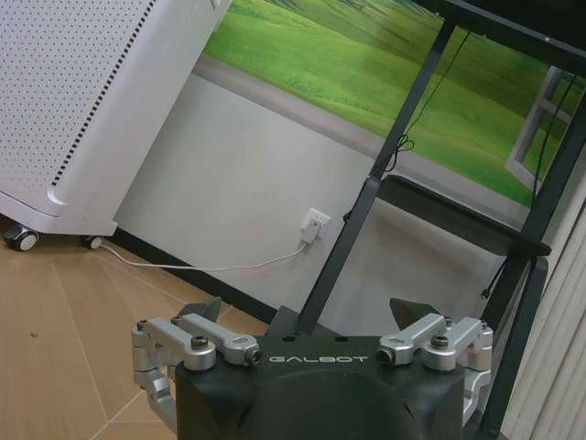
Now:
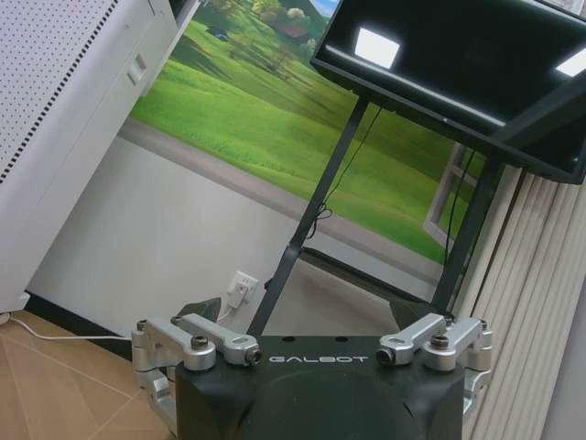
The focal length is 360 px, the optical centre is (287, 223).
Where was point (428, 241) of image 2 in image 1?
[512, 181]
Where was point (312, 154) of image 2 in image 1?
[388, 89]
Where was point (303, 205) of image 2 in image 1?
[379, 143]
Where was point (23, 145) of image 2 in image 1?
[120, 62]
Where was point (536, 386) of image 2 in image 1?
out of view
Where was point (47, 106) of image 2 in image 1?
[140, 23]
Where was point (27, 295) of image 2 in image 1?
[115, 223]
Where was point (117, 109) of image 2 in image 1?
[198, 35]
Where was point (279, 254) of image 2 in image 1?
[357, 189]
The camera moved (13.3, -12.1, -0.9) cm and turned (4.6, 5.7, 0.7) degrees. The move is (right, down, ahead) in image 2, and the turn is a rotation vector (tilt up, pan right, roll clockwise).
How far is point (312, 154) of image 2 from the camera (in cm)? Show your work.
Same point in image 1: (388, 89)
Lens distortion: small
Without the rotation = (388, 89) rotated by (-4.6, -5.7, -0.7) degrees = (347, 123)
Shift in x = 347 - 312 = 35 px
Pixels from centre = 347 - 287 = 60 px
Depth = (focal length * move right - pixels from centre * move ahead) / shift = (360 * 13.3 - 60 * (-0.9)) / 35 = (4788 - (-54)) / 35 = 4842 / 35 = 138.3 cm
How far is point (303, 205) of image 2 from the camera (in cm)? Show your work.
Same point in image 1: (379, 143)
Lens distortion: small
Without the rotation = (379, 143) rotated by (-4.6, -5.7, -0.7) degrees = (340, 173)
Shift in x = 340 - 303 = 37 px
Pixels from centre = 340 - 287 = 53 px
Depth = (focal length * move right - pixels from centre * move ahead) / shift = (360 * 13.3 - 53 * (-0.9)) / 37 = (4788 - (-47.7)) / 37 = 4835.7 / 37 = 130.7 cm
